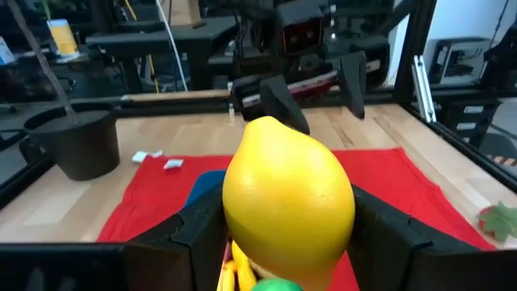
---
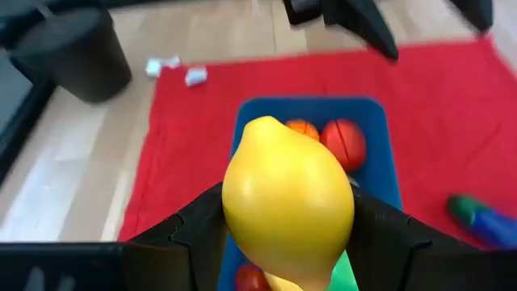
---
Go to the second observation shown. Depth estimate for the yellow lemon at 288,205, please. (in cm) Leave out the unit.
7.7

